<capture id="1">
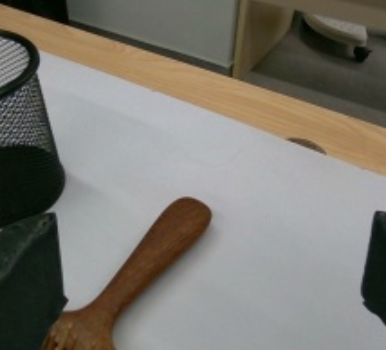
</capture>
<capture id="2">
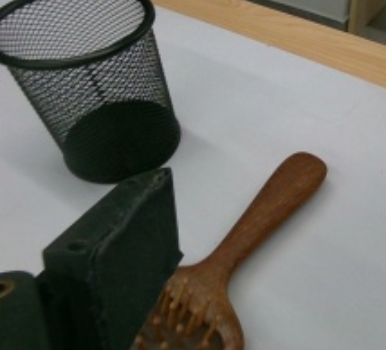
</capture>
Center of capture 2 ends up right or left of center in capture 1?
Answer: left
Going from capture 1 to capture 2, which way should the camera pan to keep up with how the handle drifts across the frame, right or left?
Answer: right
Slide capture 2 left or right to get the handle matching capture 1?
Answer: left
